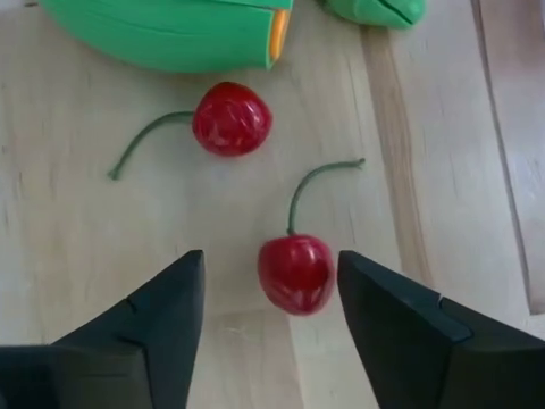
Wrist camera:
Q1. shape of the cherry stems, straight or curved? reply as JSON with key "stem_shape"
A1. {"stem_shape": "curved"}

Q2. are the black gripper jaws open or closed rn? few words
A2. open

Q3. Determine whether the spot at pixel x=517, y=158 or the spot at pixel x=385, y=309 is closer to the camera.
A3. the spot at pixel x=385, y=309

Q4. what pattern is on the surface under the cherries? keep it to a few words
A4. wood grain

